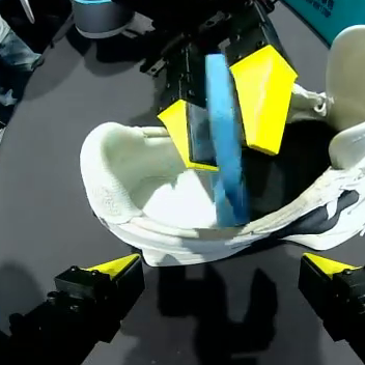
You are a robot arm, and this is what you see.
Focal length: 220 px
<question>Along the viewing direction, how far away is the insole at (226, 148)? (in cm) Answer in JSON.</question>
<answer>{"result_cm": 9.6}</answer>
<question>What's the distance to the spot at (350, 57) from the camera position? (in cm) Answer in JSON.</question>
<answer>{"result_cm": 7.1}</answer>
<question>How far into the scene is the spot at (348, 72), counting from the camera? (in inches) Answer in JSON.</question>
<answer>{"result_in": 3.1}</answer>
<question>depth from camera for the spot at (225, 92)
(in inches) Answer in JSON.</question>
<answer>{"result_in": 3.5}</answer>
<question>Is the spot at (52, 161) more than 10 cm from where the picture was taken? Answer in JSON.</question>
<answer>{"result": true}</answer>
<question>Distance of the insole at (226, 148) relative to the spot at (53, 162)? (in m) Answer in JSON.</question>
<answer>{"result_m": 0.237}</answer>
